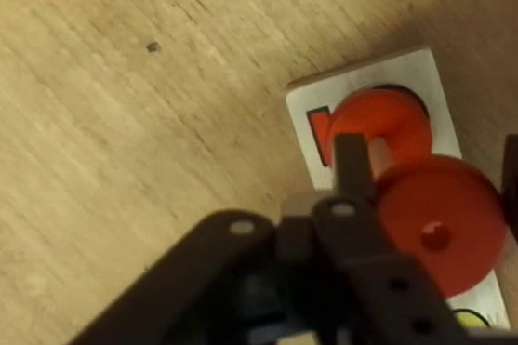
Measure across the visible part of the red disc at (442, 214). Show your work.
Physical size ~ 3.2 cm
Opposite edges: (394, 166), (494, 265)
Size in the image = sqrt((494 - 394)**2 + (265 - 166)**2) = 141 px
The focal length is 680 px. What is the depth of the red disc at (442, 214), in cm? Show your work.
Depth = focal length * physical size / size in the image = 680 * 3.2 / 141 = 15.4 cm
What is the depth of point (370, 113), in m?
0.227
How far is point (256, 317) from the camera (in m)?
0.116
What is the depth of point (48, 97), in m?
0.252
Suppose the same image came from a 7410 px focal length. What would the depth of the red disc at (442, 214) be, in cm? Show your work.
Depth = focal length * physical size / size in the image = 7410 * 3.2 / 141 = 168.2 cm
